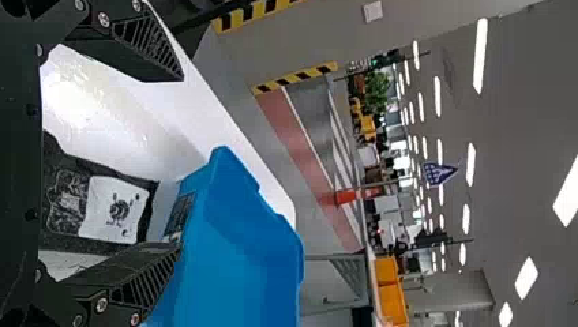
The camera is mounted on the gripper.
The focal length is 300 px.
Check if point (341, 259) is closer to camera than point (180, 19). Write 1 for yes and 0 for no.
0
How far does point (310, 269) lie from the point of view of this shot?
3.13 meters
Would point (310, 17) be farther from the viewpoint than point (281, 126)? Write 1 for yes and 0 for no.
0
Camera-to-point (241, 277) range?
0.51 meters
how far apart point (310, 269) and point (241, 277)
2.81 meters
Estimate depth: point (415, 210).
7.75 meters
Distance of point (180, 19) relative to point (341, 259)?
2.06 meters
